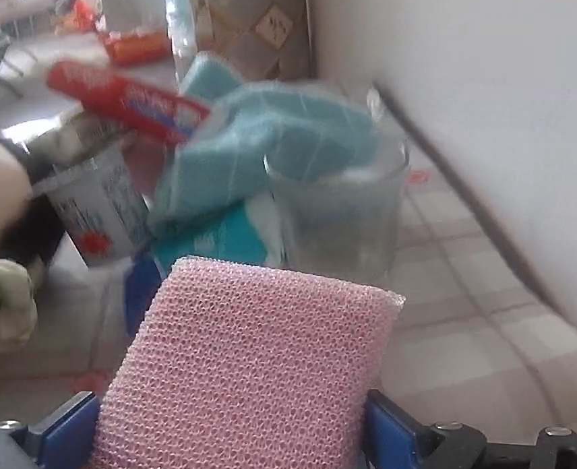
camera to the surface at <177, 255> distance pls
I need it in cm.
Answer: 25 centimetres.
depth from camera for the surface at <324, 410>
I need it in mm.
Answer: I'd say 116 millimetres.
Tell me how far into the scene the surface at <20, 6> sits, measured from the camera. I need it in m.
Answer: I'd estimate 2.16 metres.
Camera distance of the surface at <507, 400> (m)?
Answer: I'd say 0.19 metres.
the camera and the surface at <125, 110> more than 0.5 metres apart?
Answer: no
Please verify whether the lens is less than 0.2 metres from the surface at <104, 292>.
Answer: no
